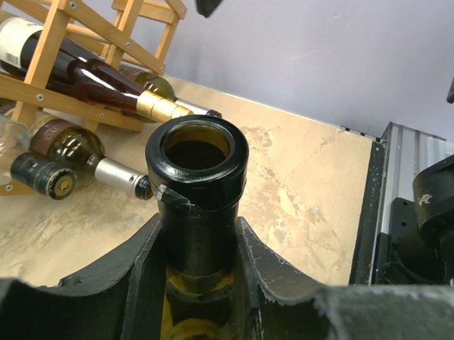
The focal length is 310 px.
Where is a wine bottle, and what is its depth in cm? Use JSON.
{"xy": [68, 143], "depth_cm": 35.6}
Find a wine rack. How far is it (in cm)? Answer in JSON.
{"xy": [103, 35], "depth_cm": 37.6}
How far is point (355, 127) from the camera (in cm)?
62.4
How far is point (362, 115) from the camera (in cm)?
60.2
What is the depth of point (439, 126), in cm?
55.4
